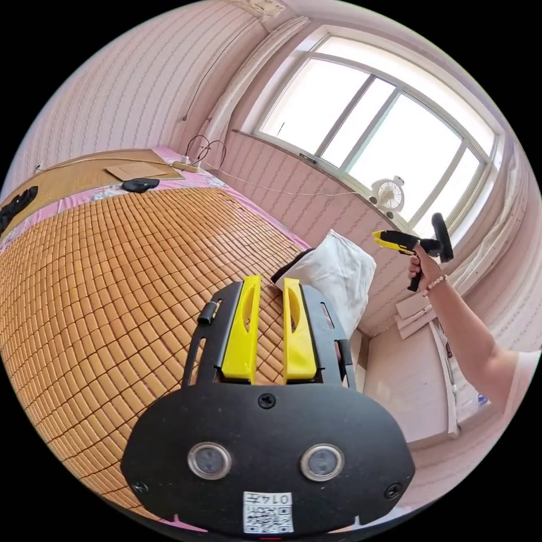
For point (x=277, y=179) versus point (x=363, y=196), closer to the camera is point (x=363, y=196).
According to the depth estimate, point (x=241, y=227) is 25.3 inches from the camera.
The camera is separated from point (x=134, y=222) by 15.2 inches.
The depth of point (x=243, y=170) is 52.1 inches.
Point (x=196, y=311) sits 12.6 inches from the camera.
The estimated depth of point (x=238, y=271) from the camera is 18.3 inches.
